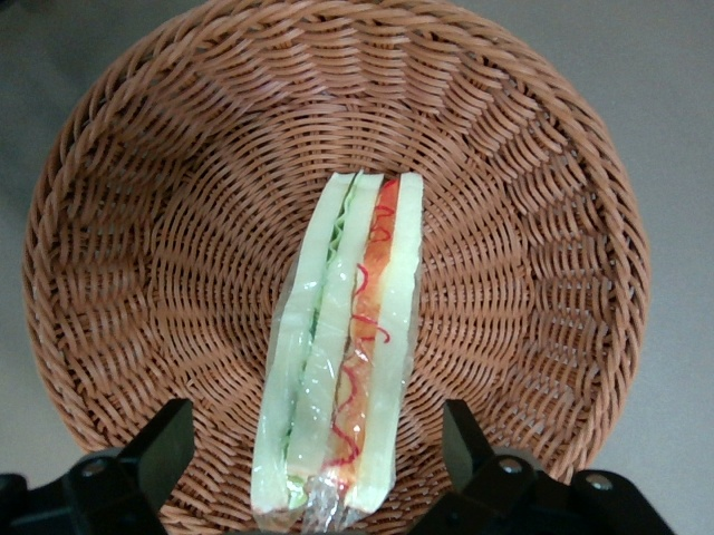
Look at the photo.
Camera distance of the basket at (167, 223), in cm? The depth is 23.7 cm.
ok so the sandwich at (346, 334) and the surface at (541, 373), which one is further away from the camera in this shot The surface at (541, 373), I'd say.
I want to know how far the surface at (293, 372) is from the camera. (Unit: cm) Depth: 15.2 cm.
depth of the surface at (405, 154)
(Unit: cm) 22.5 cm.
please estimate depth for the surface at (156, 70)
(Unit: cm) About 18.2 cm.
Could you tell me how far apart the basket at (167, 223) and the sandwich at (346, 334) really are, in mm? It comes to 136 mm.
